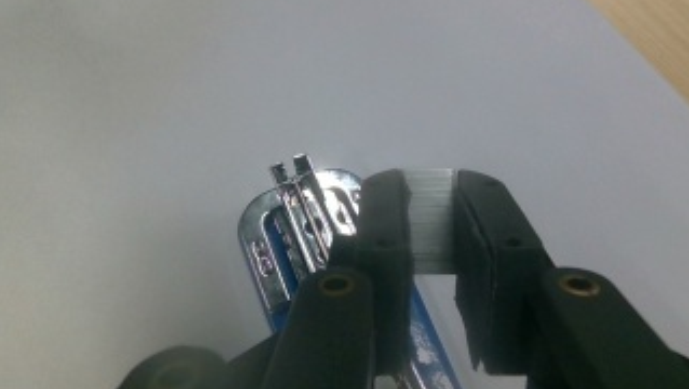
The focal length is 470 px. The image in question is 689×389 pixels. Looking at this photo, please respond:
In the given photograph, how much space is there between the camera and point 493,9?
0.26m

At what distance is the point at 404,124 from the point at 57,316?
0.545 ft

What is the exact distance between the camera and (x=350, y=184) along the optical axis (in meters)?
0.19

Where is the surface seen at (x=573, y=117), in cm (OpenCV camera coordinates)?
(11.3, -3.8, 22.1)

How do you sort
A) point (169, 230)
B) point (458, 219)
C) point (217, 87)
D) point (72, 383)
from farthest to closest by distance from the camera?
point (217, 87) → point (169, 230) → point (72, 383) → point (458, 219)

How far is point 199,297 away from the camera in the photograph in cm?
19.4

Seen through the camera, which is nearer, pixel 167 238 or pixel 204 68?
pixel 167 238

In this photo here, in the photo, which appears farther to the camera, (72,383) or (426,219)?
(72,383)

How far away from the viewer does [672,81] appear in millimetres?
256

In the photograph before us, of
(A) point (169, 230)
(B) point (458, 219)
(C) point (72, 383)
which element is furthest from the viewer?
(A) point (169, 230)

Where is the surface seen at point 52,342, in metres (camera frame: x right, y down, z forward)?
(-0.111, 0.056, 0.191)

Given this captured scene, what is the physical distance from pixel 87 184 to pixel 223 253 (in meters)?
0.07

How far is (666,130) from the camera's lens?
0.705 ft

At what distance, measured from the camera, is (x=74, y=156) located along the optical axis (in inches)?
8.94

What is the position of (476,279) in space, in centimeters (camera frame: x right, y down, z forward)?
(2.3, 1.5, 8.2)

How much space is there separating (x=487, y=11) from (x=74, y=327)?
248 mm

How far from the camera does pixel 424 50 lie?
9.64 inches

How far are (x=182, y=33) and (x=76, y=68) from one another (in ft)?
0.18

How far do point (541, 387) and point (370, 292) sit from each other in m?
0.03

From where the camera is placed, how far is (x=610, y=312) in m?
0.06

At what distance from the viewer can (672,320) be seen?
17.8cm

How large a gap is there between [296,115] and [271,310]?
0.10 meters
